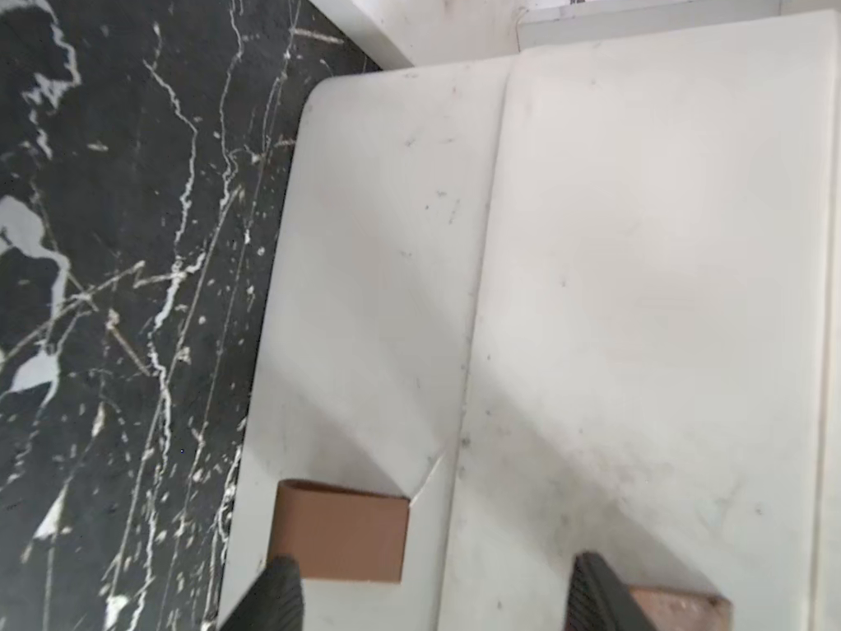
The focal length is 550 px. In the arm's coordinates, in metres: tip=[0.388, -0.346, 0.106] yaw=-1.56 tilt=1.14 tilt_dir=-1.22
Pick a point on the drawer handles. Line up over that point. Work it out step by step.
Drawer handles: at (341, 530)
Where the gripper would land: (98, 463)
Error right in the image ≈ 0.029 m
Error up in the image ≈ -0.018 m
Image right, in the arm's axes = (cos(yaw), sin(yaw)) = (cos(-1.56), sin(-1.56)) = (0.011, -1.000)
Image up, in the arm's axes = (-sin(yaw), cos(yaw)) = (1.000, 0.011)
Move = error right × image right + error up × image up = 0.029 × (0.011, -1.000) + (-0.018) × (1.000, 0.011) = (-0.018, -0.029) m
New position = tip + move = (0.388, -0.346) + (-0.018, -0.029) = (0.370, -0.375) m
Distance to move = √((-0.018)² + (-0.029)²) = 0.034 m
Lined up before moving (within 0.02 m)? 0.034 ≥ 0.02, so no
